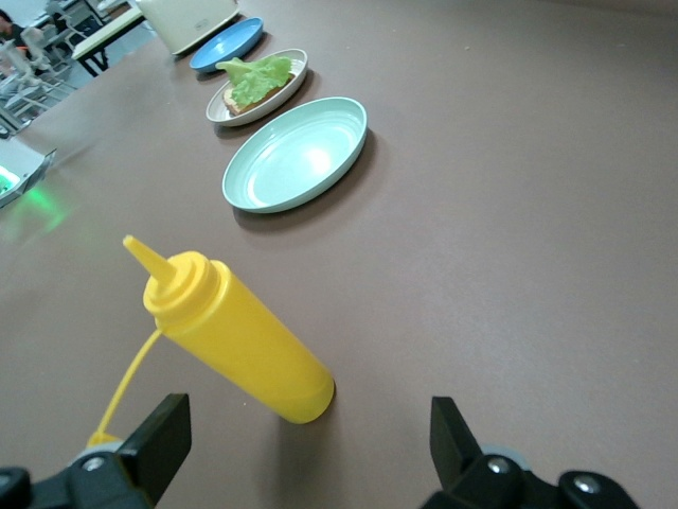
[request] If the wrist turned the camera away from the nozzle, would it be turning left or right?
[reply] Right.
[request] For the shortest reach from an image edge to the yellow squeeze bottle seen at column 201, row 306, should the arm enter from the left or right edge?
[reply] Left.
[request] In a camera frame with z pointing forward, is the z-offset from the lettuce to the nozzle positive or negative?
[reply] Negative.
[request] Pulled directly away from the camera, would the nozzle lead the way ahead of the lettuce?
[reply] No.
